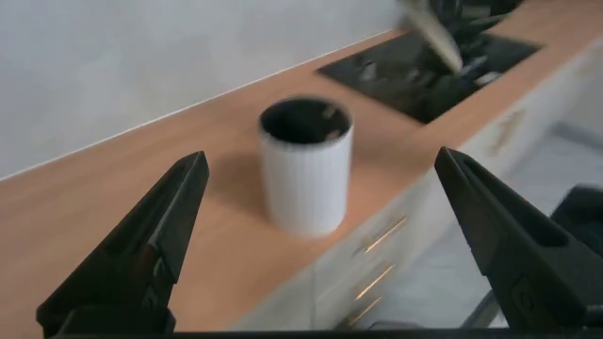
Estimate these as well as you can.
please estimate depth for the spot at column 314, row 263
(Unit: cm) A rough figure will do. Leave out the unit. 50
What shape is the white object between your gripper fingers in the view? It is roughly cylindrical.
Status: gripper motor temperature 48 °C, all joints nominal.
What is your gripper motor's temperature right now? It is 48 °C.
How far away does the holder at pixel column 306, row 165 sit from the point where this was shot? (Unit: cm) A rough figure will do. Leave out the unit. 40
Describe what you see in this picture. A white container with a dark opening stands on a wooden countertop above white drawers, with a black cooktop farther along and your two black gripper fingers in the foreground.
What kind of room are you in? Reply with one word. Kitchen
